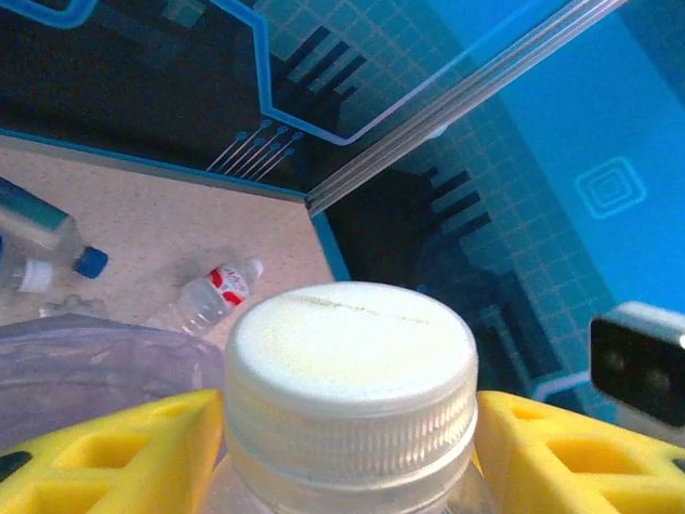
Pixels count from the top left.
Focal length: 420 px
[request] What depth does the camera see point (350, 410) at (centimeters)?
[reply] 6.2 cm
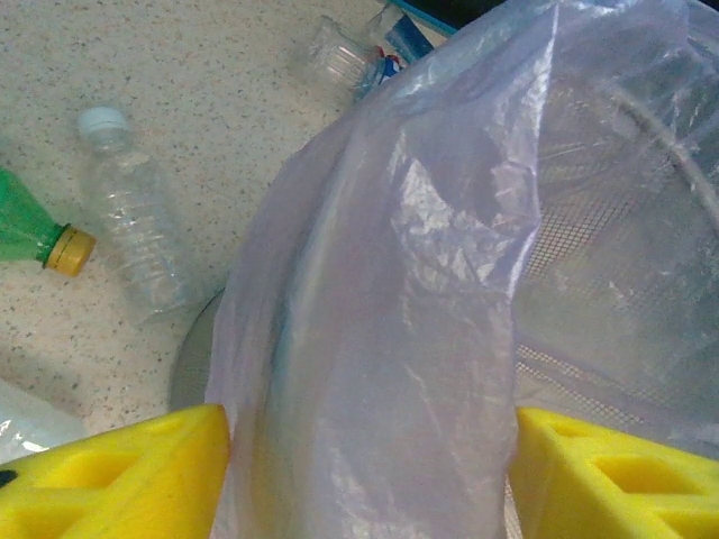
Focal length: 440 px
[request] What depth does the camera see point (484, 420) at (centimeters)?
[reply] 7.5 cm
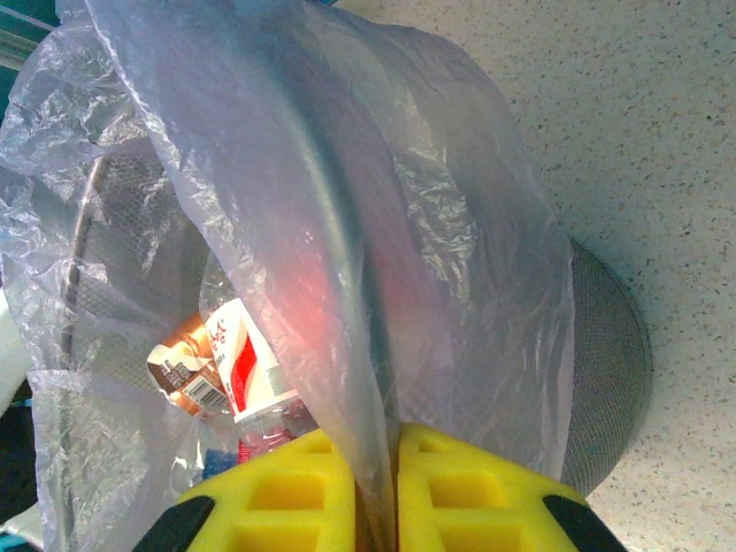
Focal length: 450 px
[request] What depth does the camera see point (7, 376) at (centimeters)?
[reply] 36.8 cm
